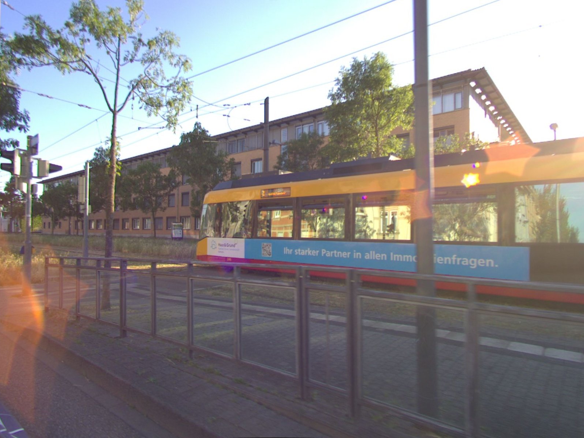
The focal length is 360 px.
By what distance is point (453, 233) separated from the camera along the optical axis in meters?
8.12

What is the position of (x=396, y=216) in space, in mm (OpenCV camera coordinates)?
(3263, -64, 11529)

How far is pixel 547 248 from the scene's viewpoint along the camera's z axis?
711 cm

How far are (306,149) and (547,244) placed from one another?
23.4 m

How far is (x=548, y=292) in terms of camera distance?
7.08m

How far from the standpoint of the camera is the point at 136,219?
63.4 meters

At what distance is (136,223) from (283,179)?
59274 mm

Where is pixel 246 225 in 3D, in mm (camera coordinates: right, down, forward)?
(-1570, 198, 12443)

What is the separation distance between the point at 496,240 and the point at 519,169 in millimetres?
1446

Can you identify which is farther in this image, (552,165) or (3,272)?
(3,272)

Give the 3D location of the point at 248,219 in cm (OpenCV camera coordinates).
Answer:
(-166, 2, 1355)

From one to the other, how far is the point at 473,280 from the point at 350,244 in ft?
9.74

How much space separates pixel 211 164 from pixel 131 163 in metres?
49.2

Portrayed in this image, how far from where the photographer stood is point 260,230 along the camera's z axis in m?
12.2

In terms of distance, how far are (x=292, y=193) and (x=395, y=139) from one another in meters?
6.25

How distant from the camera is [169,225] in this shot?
5712 centimetres

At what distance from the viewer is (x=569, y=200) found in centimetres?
887

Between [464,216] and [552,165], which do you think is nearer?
[552,165]

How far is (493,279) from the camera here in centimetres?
762

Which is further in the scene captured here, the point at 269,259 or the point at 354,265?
the point at 269,259

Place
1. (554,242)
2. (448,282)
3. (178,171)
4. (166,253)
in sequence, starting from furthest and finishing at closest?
(178,171) > (166,253) > (448,282) > (554,242)

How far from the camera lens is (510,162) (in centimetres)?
753

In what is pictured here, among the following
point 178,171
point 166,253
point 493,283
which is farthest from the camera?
point 178,171
